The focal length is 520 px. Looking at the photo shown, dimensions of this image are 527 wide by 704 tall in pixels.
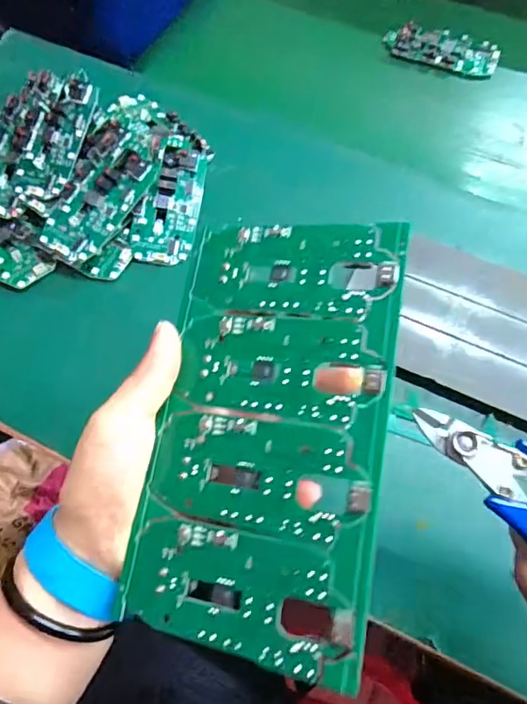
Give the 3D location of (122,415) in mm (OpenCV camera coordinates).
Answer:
(-64, 29, 236)

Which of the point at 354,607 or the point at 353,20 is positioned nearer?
the point at 354,607

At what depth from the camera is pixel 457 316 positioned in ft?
1.119

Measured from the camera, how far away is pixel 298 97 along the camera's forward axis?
0.437 m

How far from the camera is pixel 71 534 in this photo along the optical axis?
0.235m

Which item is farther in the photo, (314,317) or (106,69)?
(106,69)

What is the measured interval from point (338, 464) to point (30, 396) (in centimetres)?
23.3

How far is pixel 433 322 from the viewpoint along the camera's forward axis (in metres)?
0.339

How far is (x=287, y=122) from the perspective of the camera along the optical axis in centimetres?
43.0

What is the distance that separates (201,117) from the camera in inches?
16.57

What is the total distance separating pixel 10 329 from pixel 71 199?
0.323ft

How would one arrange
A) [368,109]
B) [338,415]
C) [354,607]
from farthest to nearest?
[368,109] > [338,415] > [354,607]

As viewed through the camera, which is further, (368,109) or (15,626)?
(368,109)

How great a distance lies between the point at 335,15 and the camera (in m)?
0.466

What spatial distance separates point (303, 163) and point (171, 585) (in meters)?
0.330

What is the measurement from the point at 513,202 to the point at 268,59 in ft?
0.773

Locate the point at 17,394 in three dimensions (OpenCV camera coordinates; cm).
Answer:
(-16.5, 2.8, 35.0)

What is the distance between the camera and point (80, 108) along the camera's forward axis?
36.8cm

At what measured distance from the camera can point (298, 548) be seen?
0.689 ft

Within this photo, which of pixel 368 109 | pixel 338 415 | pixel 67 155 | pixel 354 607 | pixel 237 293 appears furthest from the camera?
pixel 368 109

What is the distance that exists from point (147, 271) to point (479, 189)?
0.266 m

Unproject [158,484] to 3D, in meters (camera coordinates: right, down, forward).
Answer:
(-0.048, 0.061, 0.241)

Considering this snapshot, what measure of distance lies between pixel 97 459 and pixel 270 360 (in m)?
0.089
